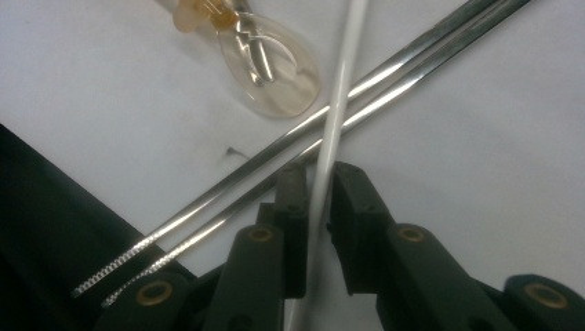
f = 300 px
the white chopstick near (x=335, y=117) depth (millimetres): 112
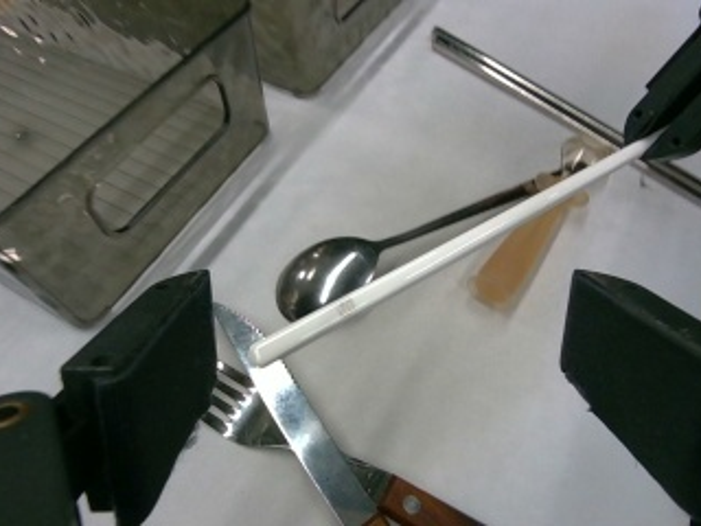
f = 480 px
the spot at (x=539, y=233) depth (millimetres): 222
